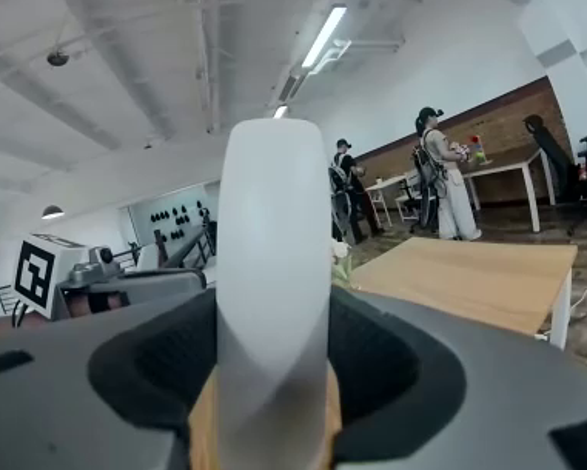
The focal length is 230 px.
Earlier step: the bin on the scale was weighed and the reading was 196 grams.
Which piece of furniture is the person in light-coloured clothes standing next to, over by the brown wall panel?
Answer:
The person in light-coloured clothes is standing next to a table with white legs.
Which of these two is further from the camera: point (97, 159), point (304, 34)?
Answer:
point (97, 159)
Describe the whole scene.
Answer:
A gripper with dark pads is in the foreground of a large room with white walls and a beamed white ceiling. Two people wearing caps and backpacks stand near tables in the background, and a light wooden table is closer on the right. On the left is some equipment with a black and white square marker.
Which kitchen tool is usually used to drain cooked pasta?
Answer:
A colander
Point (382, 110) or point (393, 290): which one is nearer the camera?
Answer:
point (393, 290)
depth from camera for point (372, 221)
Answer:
399 cm
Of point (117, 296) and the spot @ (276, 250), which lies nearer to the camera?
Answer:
the spot @ (276, 250)
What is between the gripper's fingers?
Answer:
A smooth white object with a rounded top
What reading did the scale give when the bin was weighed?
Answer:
The scale read 196 grams.
